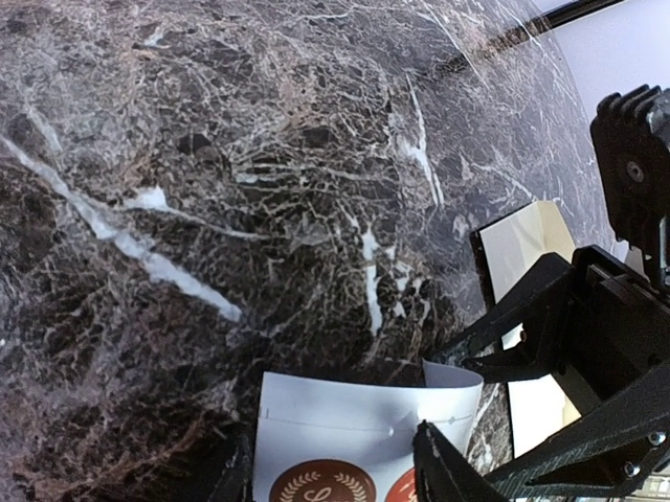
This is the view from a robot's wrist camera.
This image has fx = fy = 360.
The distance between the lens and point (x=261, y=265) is 10.7 cm.
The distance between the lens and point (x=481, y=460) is 6.7 cm.
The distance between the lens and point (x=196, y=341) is 9.2 cm.
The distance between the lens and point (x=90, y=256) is 7.8 cm.
